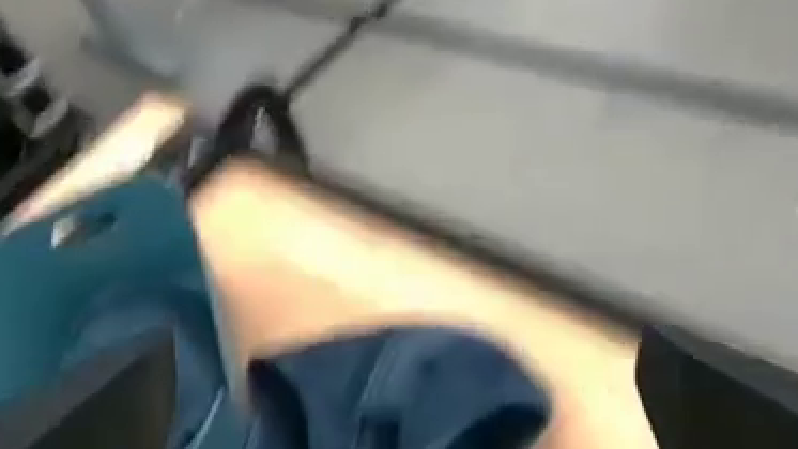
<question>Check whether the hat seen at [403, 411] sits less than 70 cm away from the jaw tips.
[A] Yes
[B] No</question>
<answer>A</answer>
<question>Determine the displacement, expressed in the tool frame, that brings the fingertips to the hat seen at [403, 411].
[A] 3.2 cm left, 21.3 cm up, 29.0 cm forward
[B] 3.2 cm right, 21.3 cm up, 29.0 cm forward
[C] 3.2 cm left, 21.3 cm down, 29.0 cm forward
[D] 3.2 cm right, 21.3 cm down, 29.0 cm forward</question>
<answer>D</answer>
